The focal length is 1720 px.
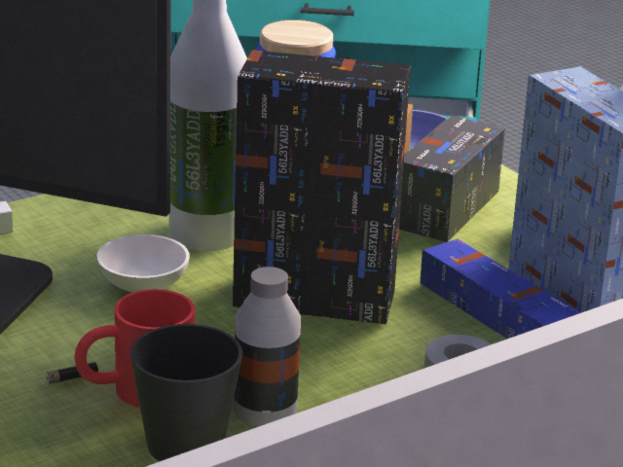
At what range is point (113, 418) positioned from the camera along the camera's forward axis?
1430 millimetres

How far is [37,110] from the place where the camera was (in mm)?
1468

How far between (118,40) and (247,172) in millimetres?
192

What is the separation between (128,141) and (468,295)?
14.25 inches

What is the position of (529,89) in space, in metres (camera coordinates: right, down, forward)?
(0.200, -0.132, 1.576)

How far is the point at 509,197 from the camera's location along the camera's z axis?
1.836m

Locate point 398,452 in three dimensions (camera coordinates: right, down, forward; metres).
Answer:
(0.055, 0.140, 1.093)

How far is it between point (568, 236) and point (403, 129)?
18.2 centimetres

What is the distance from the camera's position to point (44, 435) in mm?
1405

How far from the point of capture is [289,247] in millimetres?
1566

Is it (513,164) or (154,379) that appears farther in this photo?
(513,164)

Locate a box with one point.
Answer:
(489, 290)

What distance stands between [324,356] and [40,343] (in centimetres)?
25.4

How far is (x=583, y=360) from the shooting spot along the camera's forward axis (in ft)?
3.830

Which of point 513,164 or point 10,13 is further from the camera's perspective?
point 513,164

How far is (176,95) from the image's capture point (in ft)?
5.377

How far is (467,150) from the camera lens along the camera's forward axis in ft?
5.763
